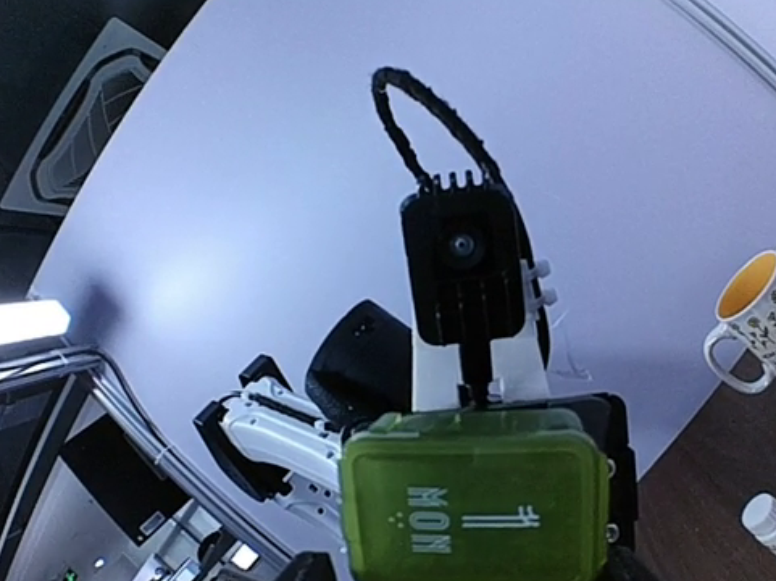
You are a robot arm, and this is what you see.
If a level laser beam moves upward across the image from its bottom, which of the patterned mug or the white bottle @ [773, 523] does it cross first? Answer in JSON.
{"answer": "the white bottle"}
Would a small move of the gripper to the camera's left take it farther from the patterned mug? Answer in JSON.
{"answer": "yes"}
Suppose the image is a map with north at the bottom. Is the patterned mug north of the white bottle @ [773, 523]? Answer in JSON.
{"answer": "no"}
